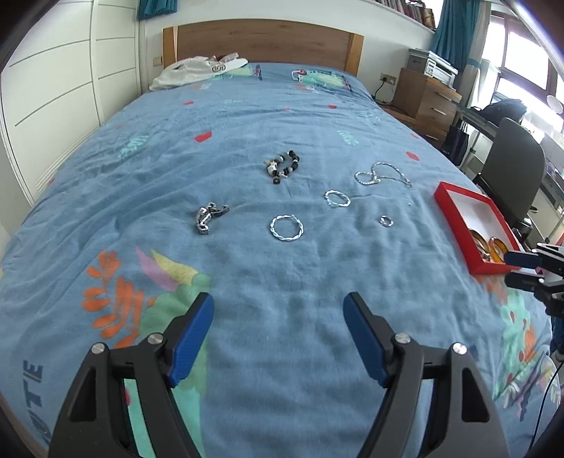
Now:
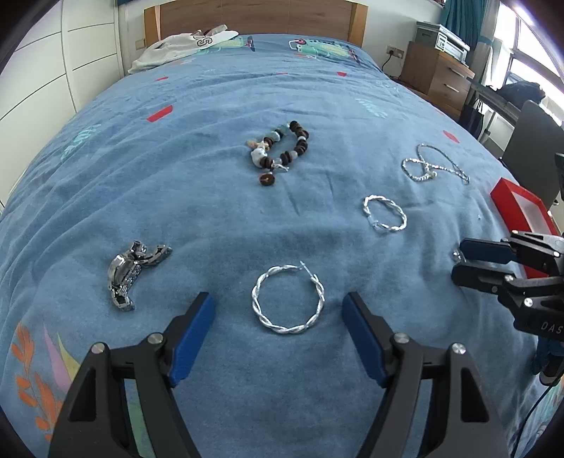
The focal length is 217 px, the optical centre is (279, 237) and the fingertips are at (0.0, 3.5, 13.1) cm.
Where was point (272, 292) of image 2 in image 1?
[279, 225]
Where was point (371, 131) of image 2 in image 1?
[339, 156]
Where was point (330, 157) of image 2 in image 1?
[310, 171]
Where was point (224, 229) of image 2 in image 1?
[256, 199]
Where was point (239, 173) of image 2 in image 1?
[262, 177]
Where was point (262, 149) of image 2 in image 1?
[273, 166]
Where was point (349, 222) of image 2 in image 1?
[316, 201]
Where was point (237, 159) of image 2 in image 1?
[259, 170]
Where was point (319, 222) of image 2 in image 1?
[301, 200]
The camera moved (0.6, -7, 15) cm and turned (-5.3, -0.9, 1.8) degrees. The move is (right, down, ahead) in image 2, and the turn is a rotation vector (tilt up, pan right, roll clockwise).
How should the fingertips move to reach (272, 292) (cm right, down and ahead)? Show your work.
In image 1: (279, 225)
Lens distortion: small
Without the rotation = (279, 225) rotated by (5.3, 0.9, -1.8) degrees = (282, 205)
Disparity in y = 205 - 292 = -87 px
Pixels from centre = 205 - 237 = -32 px
Depth = (focal length * move down - pixels from centre * move ahead) / disparity = (217 * (-7) - (-32) * 15) / (-87) = (-1519 - (-480)) / (-87) = -1039 / (-87) = 11.9 cm
Right of the camera = (x - centre x) * depth / focal length = (272 - 279) * 11.9 / 217 = -0.4 cm
Down from the camera = (y - centre y) * depth / focal length = (292 - 237) * 11.9 / 217 = 3.0 cm
Offset = (right, down, depth) - fingertips = (-0.4, 3.0, 11.9) - (0.0, 3.5, 13.1) = (-0.4, -0.5, -1.2) cm
Between the fingers? yes
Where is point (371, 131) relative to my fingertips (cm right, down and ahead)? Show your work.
In image 1: (339, 156)
Lens distortion: too large to triangulate
Depth by eye ≈ 23.5 cm
Right of the camera ≈ 11.6 cm
Down from the camera ≈ -13.4 cm
Offset = (right, down, depth) - fingertips = (11.6, -13.4, 23.5) - (0.0, 3.5, 13.1) = (11.6, -16.9, 10.4) cm
Between the fingers? no
